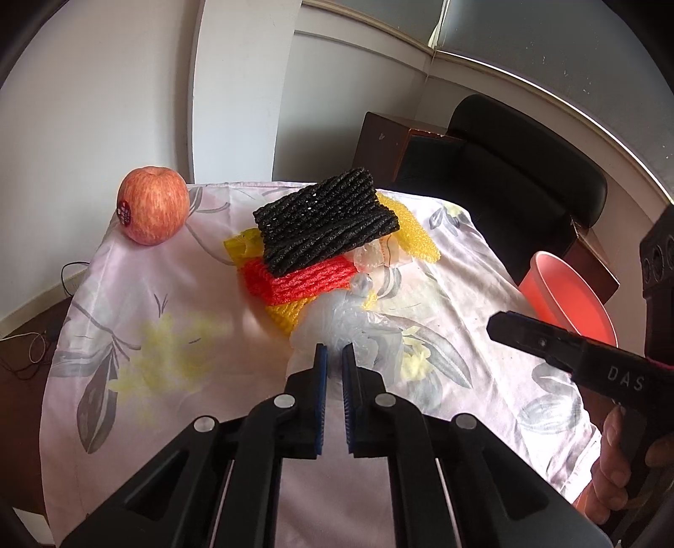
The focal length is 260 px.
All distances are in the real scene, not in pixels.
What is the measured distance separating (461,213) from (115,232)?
0.480 metres

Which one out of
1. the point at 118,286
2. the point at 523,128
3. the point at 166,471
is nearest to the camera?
the point at 166,471

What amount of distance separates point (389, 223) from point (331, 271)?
0.056 m

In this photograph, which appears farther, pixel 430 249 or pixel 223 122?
pixel 223 122

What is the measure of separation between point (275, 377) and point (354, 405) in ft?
0.328

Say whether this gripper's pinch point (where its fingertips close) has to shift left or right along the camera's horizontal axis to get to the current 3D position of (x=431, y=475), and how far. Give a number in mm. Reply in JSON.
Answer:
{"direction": "right", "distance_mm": 23}

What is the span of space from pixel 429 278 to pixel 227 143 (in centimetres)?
68.9

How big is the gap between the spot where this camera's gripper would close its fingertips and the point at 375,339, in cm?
2.3

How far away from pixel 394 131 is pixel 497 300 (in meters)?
0.635

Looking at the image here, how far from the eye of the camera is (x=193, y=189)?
266 mm

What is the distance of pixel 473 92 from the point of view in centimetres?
95.1

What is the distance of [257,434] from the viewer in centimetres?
6.2

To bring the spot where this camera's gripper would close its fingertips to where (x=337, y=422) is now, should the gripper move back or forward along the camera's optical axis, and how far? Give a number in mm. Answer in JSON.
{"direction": "forward", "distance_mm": 20}

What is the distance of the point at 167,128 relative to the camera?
546mm

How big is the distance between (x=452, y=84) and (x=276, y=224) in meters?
1.530

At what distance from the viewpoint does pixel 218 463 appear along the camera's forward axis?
57 mm

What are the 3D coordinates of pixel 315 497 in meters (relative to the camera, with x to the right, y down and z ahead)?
(-0.011, 0.121, 0.113)

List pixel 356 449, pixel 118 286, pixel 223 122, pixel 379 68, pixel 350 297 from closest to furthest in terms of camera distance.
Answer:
pixel 356 449, pixel 350 297, pixel 118 286, pixel 223 122, pixel 379 68

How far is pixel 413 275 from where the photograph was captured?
10.59 inches

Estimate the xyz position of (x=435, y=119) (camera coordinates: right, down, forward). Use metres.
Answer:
(0.596, -0.990, 1.229)

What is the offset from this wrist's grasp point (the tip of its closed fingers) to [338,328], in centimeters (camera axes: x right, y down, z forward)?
(0.1, -1.5, -0.7)

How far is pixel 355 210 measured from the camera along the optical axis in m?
0.181

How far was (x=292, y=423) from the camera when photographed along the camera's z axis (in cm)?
7.3

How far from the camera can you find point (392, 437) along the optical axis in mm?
65

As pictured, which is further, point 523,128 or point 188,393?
point 523,128

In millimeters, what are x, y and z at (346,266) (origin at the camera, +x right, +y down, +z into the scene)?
(8, -15, 200)

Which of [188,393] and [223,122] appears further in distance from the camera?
[223,122]
